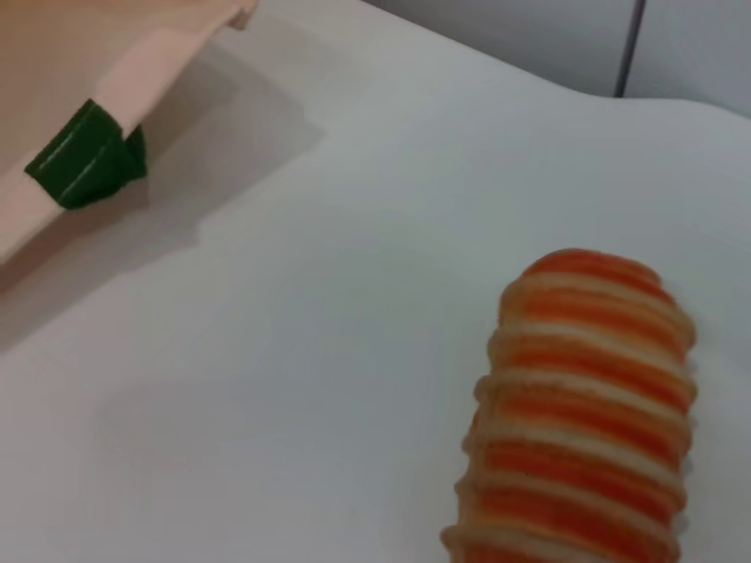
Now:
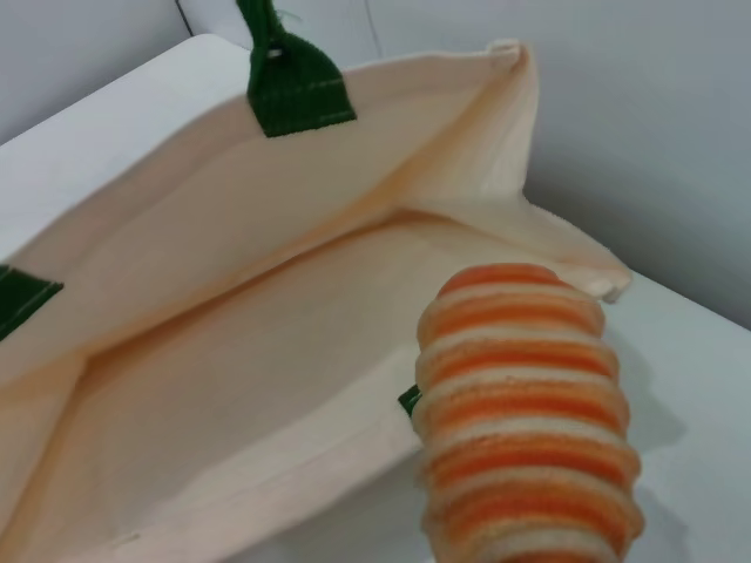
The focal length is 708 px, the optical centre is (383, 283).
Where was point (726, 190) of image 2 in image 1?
out of view
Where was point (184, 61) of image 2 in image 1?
out of view
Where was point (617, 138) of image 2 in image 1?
out of view
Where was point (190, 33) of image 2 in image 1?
out of view
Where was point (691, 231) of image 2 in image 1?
out of view
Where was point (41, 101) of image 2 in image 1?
out of view
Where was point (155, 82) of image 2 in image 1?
out of view
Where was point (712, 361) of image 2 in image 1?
[442, 81]
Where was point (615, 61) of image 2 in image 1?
out of view
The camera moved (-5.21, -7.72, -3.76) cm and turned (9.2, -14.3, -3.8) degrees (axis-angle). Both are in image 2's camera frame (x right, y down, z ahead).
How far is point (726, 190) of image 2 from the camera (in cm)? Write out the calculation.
In image 1: out of view, so can't triangulate
Depth by eye ~ 37.2 cm
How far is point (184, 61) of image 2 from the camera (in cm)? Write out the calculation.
In image 1: out of view, so can't triangulate
Depth by eye ~ 81.3 cm
